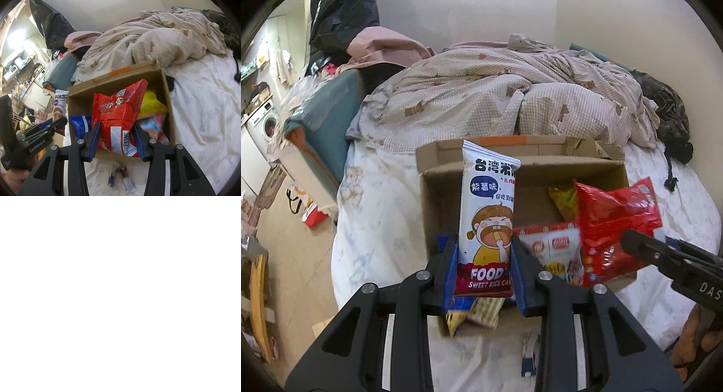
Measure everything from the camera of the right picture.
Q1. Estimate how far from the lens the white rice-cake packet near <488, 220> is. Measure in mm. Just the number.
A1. 107

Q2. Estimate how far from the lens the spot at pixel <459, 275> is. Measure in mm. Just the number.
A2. 100

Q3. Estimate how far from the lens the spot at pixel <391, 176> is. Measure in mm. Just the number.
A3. 394

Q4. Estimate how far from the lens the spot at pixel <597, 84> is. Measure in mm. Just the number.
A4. 449

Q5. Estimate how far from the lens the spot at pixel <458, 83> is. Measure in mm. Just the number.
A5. 490

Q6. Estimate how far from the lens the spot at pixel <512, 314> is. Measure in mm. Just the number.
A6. 233

